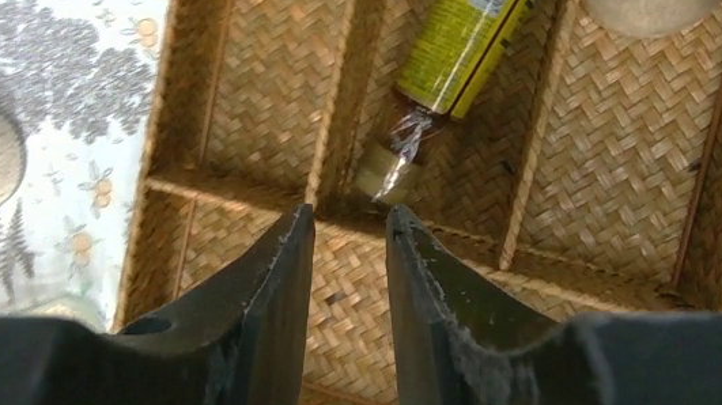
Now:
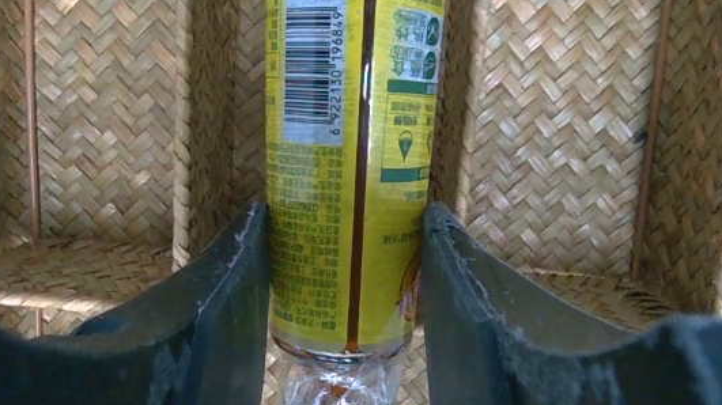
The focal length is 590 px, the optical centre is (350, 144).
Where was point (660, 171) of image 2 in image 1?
[707, 198]
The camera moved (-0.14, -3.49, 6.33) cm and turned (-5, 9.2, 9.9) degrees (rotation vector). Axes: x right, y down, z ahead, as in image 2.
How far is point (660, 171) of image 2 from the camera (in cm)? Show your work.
Same point in image 1: (707, 198)
Lens distortion: small
Without the rotation = (707, 198) rotated by (5, -9.2, -9.9) degrees = (588, 95)
Parallax in y = 95 - 171 = -76 px
Pixels from centre = 95 - 144 = -49 px
Depth = (focal length * move down - pixels from centre * move ahead) / parallax = (590 * (-3.49) - (-49) * 6.33) / (-76) = (-2059.1 - (-310.17)) / (-76) = -1748.93 / (-76) = 23.0 cm
